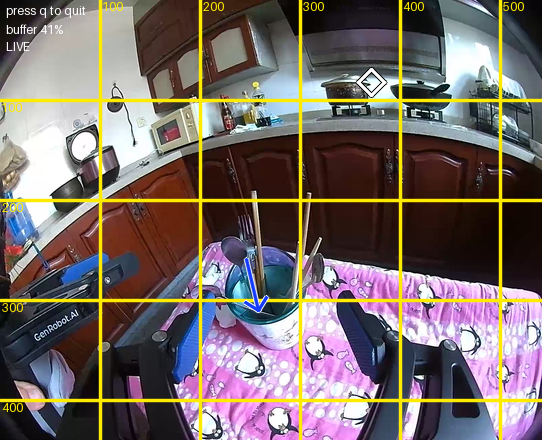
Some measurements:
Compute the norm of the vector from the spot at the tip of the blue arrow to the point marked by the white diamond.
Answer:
54.6 inches
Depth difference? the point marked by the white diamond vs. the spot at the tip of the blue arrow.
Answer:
22.8 inches
